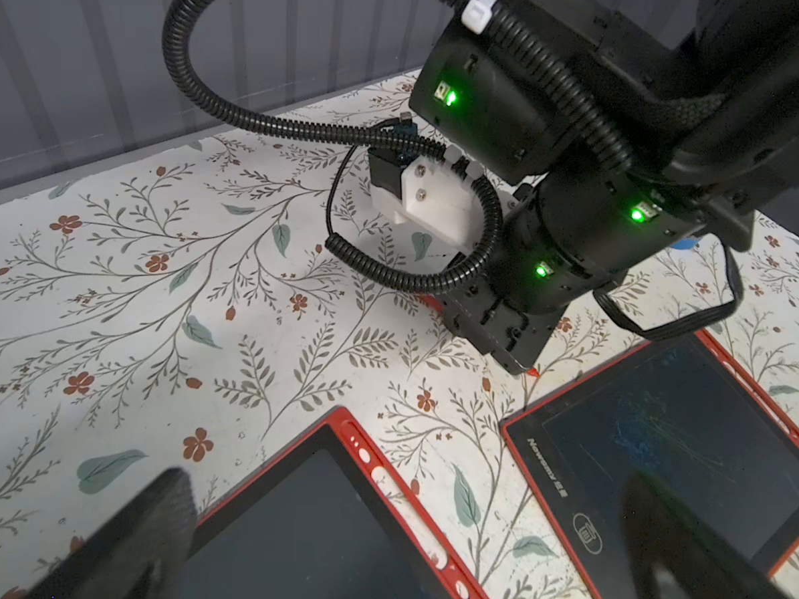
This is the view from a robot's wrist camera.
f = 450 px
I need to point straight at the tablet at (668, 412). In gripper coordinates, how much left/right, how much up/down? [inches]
7.7 to the right and 6.8 down
